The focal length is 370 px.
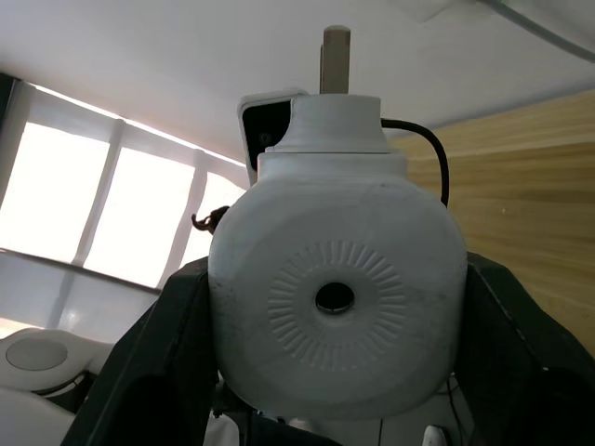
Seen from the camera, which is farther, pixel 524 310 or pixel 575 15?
pixel 575 15

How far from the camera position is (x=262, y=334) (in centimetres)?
7.9

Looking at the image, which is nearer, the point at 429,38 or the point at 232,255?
the point at 232,255

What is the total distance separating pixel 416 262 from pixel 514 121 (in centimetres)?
43.2

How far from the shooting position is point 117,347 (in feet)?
0.210

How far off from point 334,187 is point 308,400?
4.8 centimetres

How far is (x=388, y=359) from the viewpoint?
81 mm

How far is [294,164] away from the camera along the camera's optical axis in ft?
0.274

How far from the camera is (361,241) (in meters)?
0.076

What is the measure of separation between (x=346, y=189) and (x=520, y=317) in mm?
40

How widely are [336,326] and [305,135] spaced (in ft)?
0.146

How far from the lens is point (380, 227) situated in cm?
7.6

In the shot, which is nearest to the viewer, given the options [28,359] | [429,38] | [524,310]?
[524,310]

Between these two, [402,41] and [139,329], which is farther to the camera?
[402,41]

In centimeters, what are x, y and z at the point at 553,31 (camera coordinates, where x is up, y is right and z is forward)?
(15.8, 20.5, 29.1)

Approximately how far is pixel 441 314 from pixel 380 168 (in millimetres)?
34

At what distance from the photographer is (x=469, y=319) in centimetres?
8.1

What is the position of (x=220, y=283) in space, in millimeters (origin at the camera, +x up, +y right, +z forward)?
(-13, -17, 79)

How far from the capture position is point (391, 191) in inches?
2.99

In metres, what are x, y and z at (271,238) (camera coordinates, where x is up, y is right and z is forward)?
(-0.003, -0.006, 0.076)

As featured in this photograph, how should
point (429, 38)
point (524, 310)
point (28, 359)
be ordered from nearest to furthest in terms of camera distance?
point (524, 310) → point (28, 359) → point (429, 38)

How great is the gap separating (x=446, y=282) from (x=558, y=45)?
0.343 m

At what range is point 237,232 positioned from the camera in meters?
0.077
